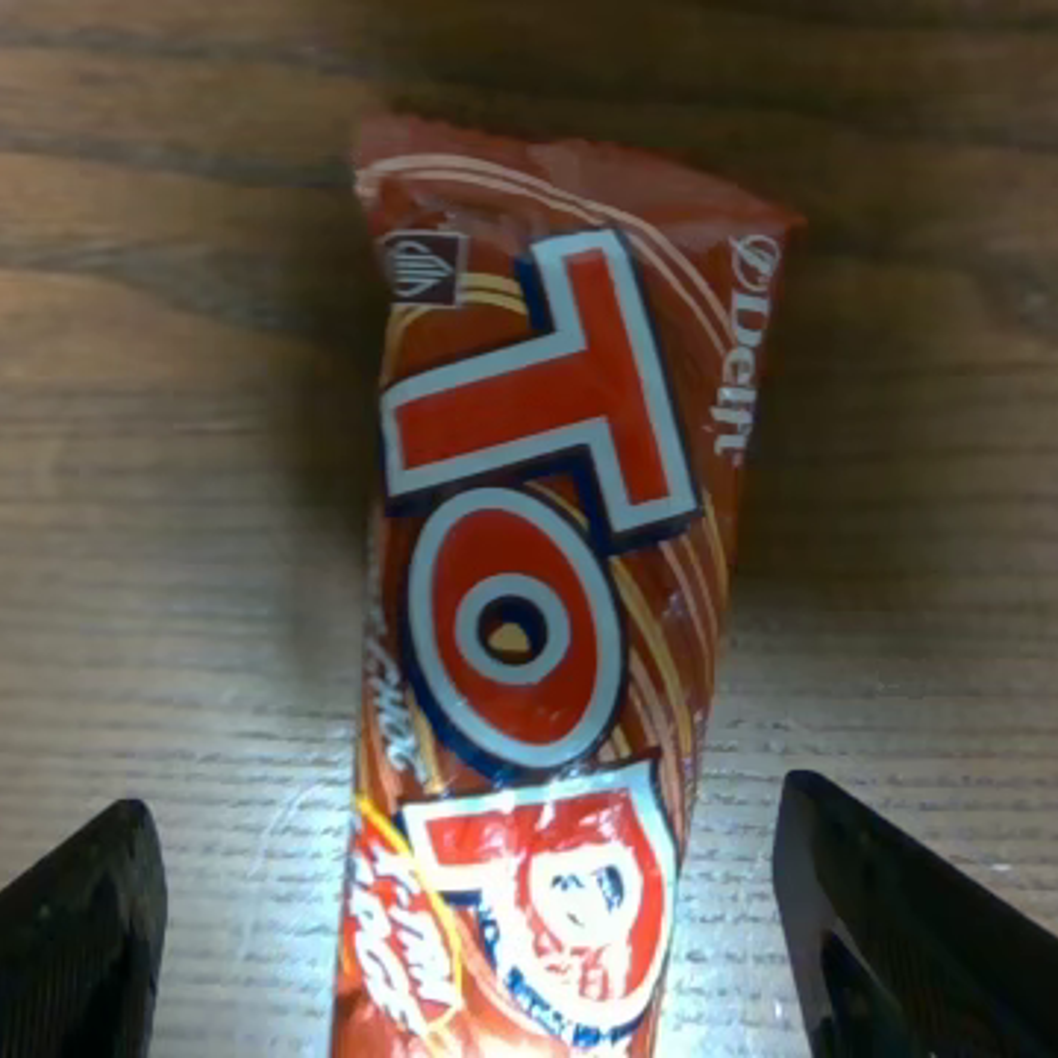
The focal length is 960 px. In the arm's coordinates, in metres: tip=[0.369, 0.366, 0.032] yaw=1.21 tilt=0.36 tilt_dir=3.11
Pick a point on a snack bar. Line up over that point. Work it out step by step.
Snack bar: pixel (542, 648)
Where the gripper would land: (463, 809)
Offset right in the picture ~ 0.009 m
Offset up in the picture ~ 0.019 m
Picture right, in the arm's axes = (cos(yaw), sin(yaw)) = (cos(1.21), sin(1.21)) = (0.353, 0.936)
Picture up, in the arm's axes = (-sin(yaw), cos(yaw)) = (-0.936, 0.353)
Move = offset right * picture right + offset up * picture up = 0.009 * (0.353, 0.936) + 0.019 * (-0.936, 0.353) = (-0.015, 0.015) m
Goal = tip + move = (0.369, 0.366) + (-0.015, 0.015) = (0.354, 0.381) m
Distance to move = sqrt((-0.015)**2 + 0.015**2) = 0.021 m
Lined up before moving (within 0.02 m)? 0.021 >= 0.02, so no
